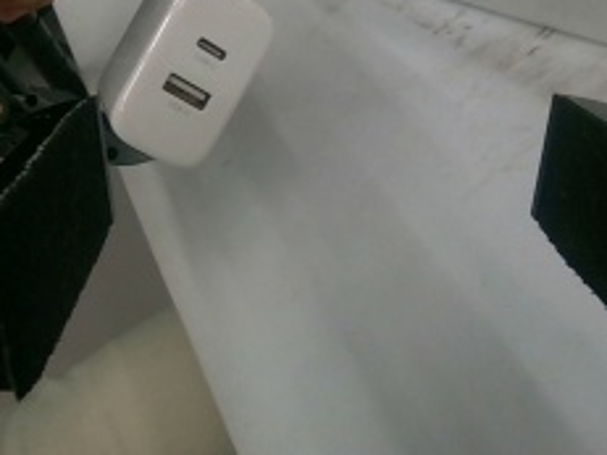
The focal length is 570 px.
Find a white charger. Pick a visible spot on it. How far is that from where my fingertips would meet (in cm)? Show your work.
Where the fingertips would meet: pixel (322, 193), depth ≈ 11.2 cm
White charger: pixel (195, 40), depth ≈ 14.3 cm
Forward = object depth − fingertip depth = 14.3 − 11.2 = 3.1 cm
Right of the fingertips ≈ -2.9 cm
Down from the fingertips ≈ -3.6 cm
Total distance = √(forward² + right² + down²) = √(3.1² + (-2.9)² + (-3.6)²) = 5.6 cm
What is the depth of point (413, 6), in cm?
23.2
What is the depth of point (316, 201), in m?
0.204
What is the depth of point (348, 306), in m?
0.175
